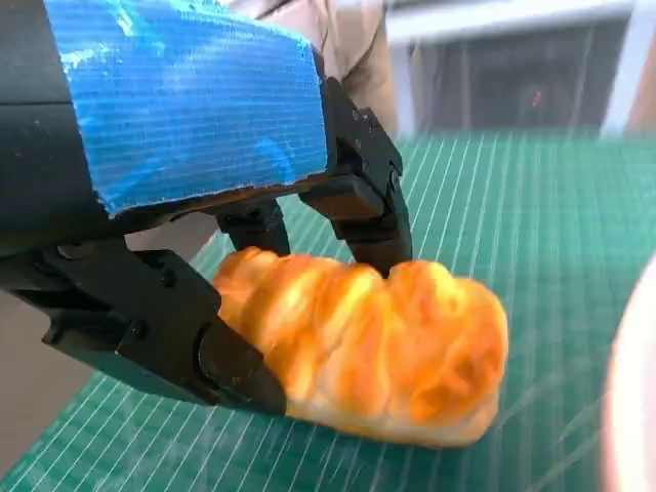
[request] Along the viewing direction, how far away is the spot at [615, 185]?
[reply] Seen from the camera, the spot at [615, 185] lies at a depth of 0.235 meters.
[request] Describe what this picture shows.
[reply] A black gripper with blue tape on it is holding a golden-brown piece of bread over a green lined mat, with a blurry pale object at the right edge.
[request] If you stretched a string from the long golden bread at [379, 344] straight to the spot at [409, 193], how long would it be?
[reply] From the long golden bread at [379, 344] to the spot at [409, 193] it is 0.175 meters.
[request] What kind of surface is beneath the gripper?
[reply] A green mat
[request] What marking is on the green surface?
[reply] Thin white lines
